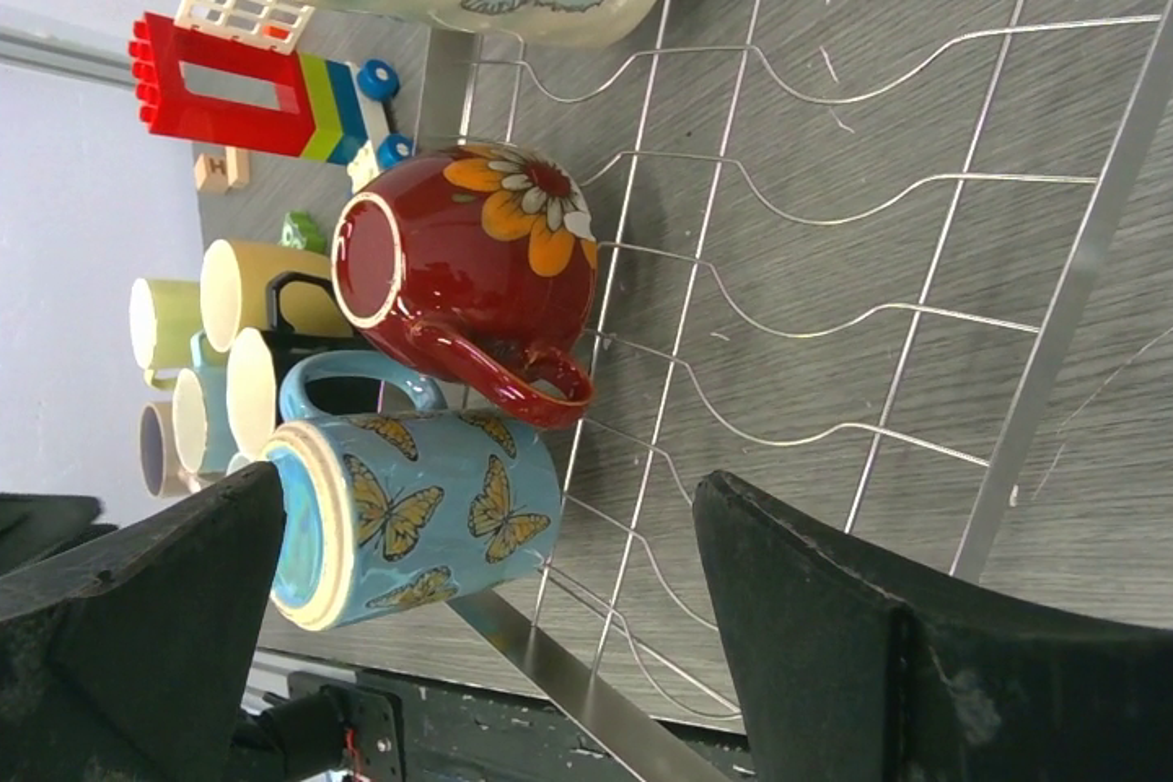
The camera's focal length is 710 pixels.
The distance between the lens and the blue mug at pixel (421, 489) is 27cm.
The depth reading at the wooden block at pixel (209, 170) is 74cm.
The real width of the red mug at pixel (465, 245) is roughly 11cm.
